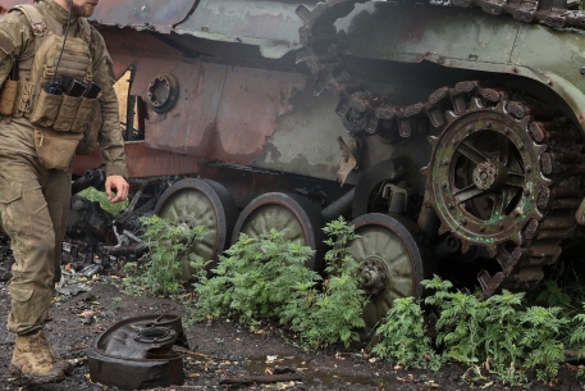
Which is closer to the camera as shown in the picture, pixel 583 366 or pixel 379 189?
pixel 583 366

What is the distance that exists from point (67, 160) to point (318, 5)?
2137 mm

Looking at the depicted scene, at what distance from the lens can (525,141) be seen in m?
6.33

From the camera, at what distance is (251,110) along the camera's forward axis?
885 cm

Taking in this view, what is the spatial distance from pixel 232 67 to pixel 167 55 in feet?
2.57

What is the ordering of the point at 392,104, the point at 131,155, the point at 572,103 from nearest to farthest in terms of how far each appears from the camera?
the point at 572,103, the point at 392,104, the point at 131,155

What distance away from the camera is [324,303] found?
703 centimetres

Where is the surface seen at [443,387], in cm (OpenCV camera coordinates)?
(87, 110, 645)

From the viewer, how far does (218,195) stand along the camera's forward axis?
854 cm

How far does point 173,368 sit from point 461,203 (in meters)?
1.98

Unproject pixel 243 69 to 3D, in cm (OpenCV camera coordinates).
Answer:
(-38, -99, 894)

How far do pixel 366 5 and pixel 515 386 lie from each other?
273 cm

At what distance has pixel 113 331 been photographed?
6.51 m

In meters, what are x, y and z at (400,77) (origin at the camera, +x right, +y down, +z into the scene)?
(0.75, -0.82, 7.84)

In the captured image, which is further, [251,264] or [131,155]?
[131,155]

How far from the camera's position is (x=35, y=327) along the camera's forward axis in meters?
6.10

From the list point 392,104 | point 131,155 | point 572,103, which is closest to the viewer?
point 572,103

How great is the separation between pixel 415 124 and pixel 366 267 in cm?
98

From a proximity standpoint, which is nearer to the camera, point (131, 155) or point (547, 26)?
point (547, 26)

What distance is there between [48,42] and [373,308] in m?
2.71

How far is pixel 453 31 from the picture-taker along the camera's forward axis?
7.04m

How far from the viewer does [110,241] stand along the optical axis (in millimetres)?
9658

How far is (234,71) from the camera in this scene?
9017 millimetres
